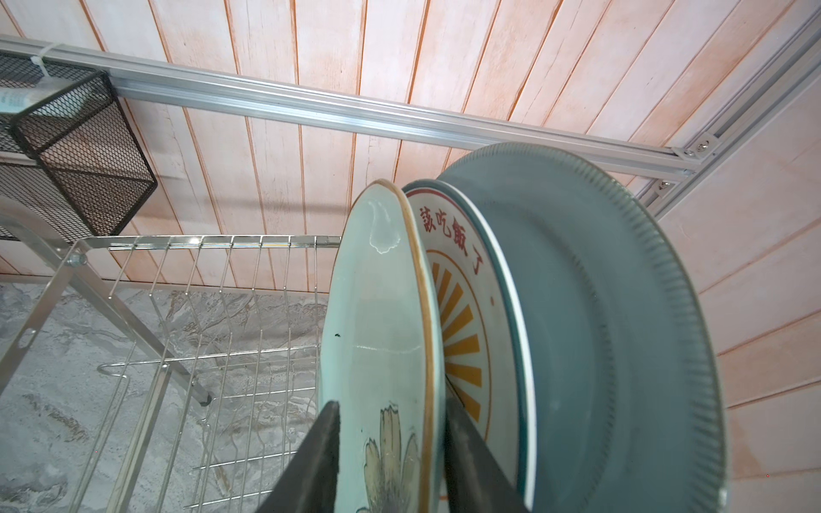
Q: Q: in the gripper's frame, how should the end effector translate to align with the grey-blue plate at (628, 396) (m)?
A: right by 0.08, up by 0.01
